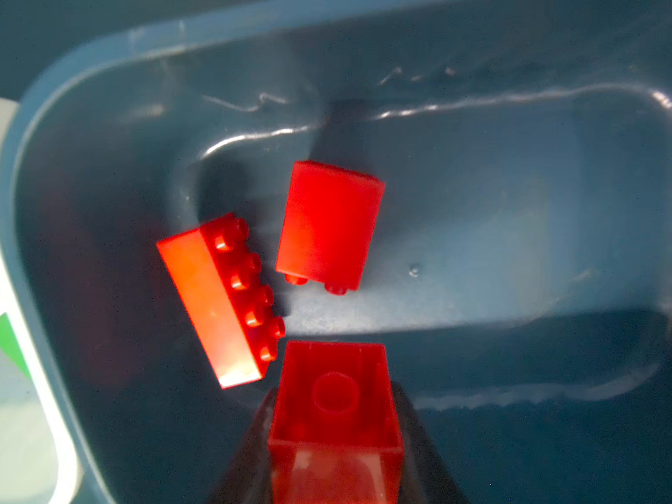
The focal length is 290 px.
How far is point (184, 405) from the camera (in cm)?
12.9
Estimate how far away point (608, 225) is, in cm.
12.2
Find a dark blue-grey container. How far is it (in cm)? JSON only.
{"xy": [539, 123], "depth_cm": 11.5}
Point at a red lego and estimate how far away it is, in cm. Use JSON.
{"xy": [214, 268], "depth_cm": 10.8}
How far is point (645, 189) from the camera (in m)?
0.116
